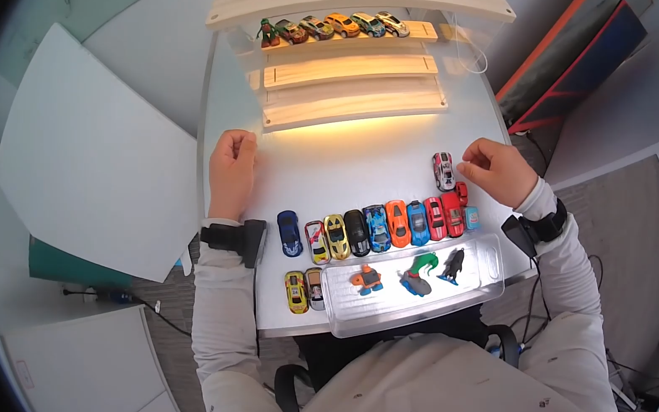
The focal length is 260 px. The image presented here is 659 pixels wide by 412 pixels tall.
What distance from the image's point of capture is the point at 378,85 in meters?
0.41

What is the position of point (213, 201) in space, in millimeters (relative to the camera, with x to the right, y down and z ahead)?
(-172, -5, 351)

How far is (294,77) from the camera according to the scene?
37.4 centimetres

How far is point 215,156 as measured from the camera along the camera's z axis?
345mm

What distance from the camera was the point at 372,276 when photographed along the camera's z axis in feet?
1.20

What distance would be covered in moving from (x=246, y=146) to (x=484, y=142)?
0.34 meters

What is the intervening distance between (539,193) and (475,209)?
118 millimetres

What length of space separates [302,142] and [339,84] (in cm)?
11.8

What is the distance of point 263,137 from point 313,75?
13.4 centimetres

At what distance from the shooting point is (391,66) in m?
0.37

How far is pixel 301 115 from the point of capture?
16.19 inches

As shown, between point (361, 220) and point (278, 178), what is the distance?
14.9cm

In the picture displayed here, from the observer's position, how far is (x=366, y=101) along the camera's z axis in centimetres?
40.7

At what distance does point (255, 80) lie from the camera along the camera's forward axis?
37.5cm

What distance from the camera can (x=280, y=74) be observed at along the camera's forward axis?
14.85 inches

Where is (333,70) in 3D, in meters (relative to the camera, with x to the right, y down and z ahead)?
(0.001, -0.217, 0.375)

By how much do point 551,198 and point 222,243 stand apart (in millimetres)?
449

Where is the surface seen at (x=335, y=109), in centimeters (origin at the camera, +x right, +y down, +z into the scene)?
(0.7, -16.0, 40.9)
